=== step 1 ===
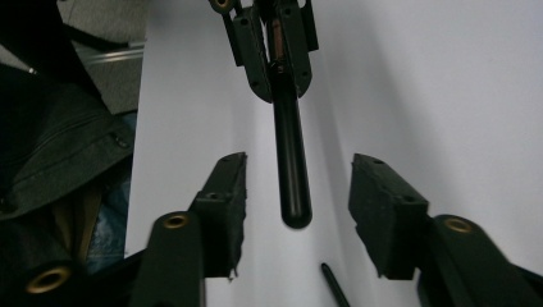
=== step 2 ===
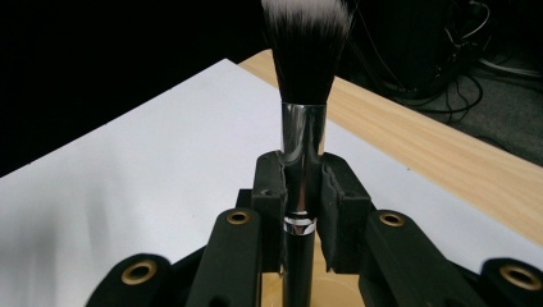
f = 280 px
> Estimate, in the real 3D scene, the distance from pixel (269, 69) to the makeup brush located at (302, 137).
46 centimeters
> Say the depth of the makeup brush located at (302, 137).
9 centimeters
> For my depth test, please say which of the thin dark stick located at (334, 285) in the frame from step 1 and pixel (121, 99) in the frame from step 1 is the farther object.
pixel (121, 99) in the frame from step 1
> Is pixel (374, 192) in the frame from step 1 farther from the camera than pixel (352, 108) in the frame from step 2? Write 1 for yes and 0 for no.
0
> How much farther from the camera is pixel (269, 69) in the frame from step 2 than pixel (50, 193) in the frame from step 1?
25 centimeters
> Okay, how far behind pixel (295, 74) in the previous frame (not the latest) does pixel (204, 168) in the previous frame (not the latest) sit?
8 centimeters
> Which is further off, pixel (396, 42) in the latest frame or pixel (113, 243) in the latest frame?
pixel (396, 42) in the latest frame
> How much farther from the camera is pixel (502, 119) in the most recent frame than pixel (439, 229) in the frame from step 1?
113 centimeters
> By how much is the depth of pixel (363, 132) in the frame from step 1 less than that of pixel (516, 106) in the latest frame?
101 centimeters
